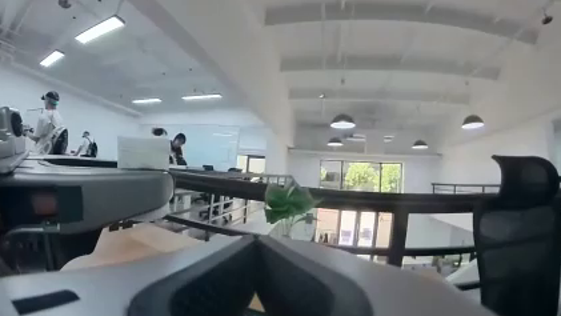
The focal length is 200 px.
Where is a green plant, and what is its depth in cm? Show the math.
Pixel: (292, 200)
Opposite edges: (267, 221), (299, 187)
Size in the image = sqrt((299 - 267)**2 + (221 - 187)**2) = 47 px
Real size ~ 12.1 cm
Distance = focal length * real size / size in the image = 200 * 12.1 / 47 = 51.5 cm
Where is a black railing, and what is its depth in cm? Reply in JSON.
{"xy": [411, 198], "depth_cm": 65.5}
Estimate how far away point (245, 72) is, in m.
2.80
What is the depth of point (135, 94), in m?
6.21
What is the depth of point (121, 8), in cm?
279.2
